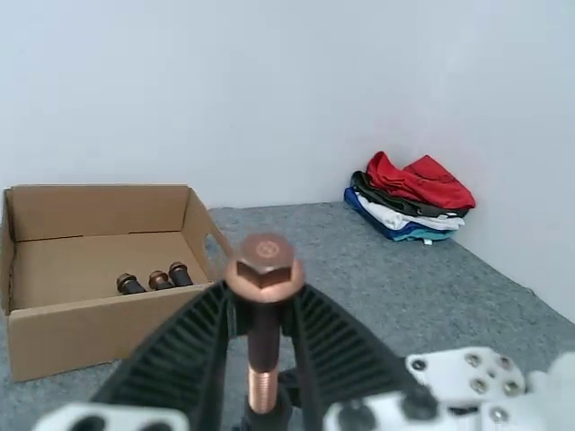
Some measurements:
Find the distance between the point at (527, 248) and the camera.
65.5 centimeters
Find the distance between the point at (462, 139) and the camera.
73.3 centimeters
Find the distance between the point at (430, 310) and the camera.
53.0 centimeters
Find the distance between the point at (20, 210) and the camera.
41.4 centimeters
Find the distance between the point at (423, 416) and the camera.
7.1 centimeters
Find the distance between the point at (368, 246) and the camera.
64.1 centimeters
